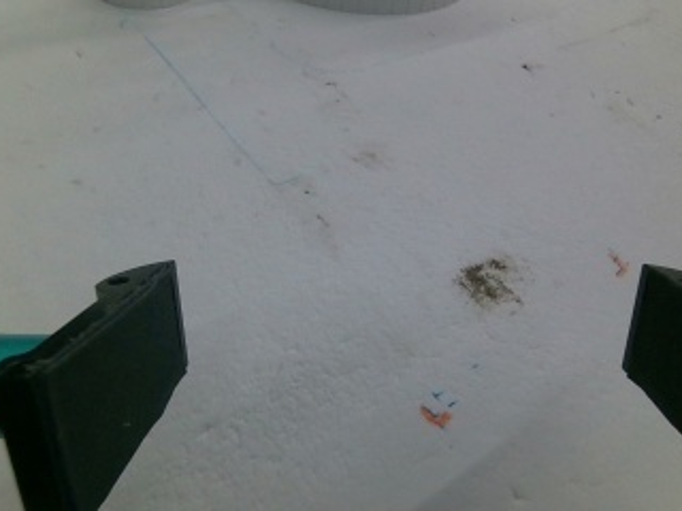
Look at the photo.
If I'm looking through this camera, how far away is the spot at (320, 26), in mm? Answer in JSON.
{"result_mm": 265}
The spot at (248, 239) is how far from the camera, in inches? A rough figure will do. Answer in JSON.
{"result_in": 7}
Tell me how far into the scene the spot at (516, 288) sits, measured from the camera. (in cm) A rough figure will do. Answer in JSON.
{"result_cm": 16}
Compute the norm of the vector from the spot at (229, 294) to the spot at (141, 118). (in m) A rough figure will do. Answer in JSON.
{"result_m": 0.10}
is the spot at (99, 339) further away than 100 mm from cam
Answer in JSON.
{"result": false}
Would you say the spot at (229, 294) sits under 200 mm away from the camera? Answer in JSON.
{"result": true}
